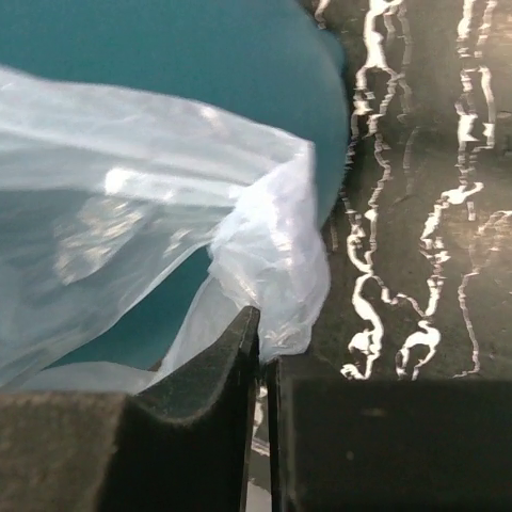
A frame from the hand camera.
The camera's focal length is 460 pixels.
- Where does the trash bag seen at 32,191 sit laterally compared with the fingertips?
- left by 0.072 m
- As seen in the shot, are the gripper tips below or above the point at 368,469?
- above
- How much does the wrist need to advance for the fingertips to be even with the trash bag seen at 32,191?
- 0.029 m
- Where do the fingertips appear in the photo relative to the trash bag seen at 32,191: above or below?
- below
